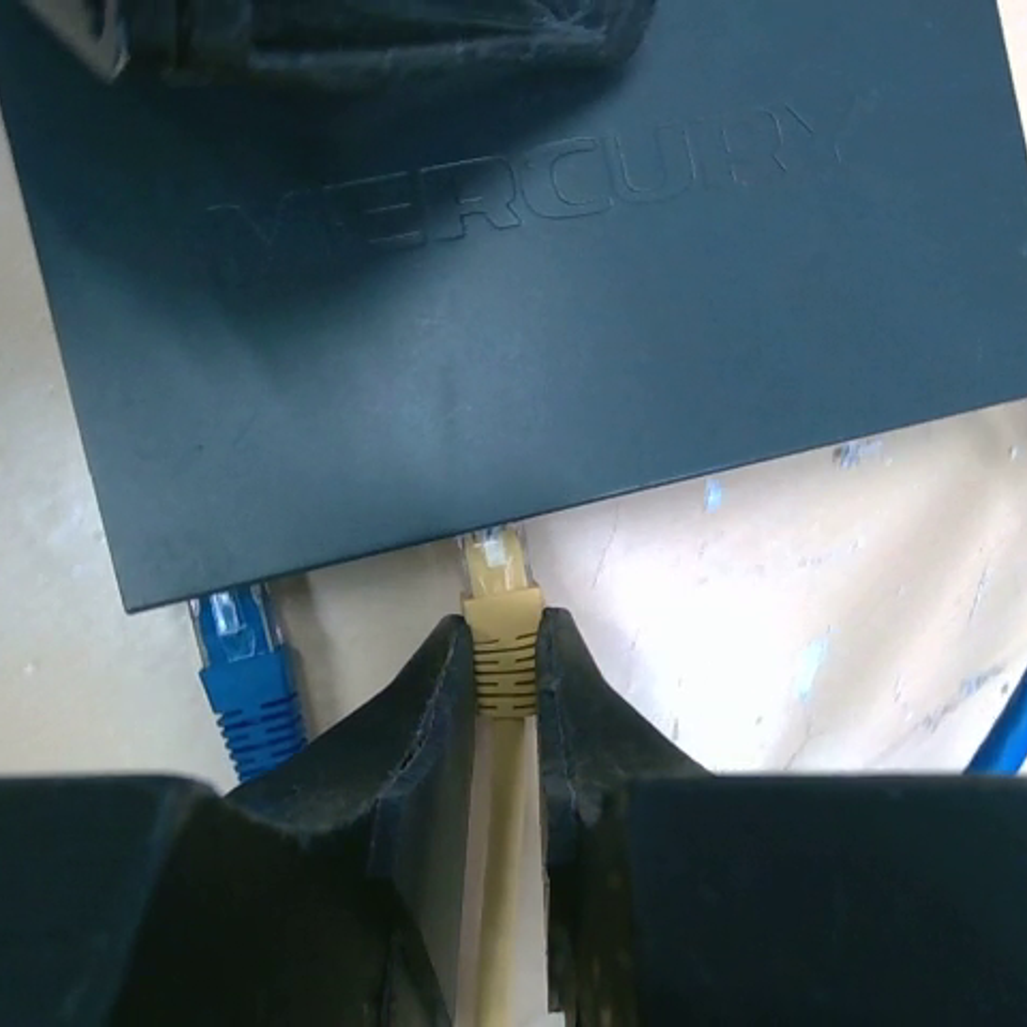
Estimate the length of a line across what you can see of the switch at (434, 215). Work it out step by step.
Actual size ≈ 15.5 cm
Edges: (51, 308), (1010, 77)
Size in the image = √((1010 - 51)² + (308 - 77)²) = 986 px
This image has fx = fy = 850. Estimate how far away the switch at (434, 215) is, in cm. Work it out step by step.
Distance from the camera = focal length · actual size / size in the image = 850 · 15.5 / 986 = 13.4 cm
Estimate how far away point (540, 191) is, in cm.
13.0
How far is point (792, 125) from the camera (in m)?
0.134
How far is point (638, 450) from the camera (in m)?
0.133
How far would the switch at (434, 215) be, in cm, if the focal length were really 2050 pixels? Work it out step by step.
Distance from the camera = focal length · actual size / size in the image = 2050 · 15.5 / 986 = 32.2 cm
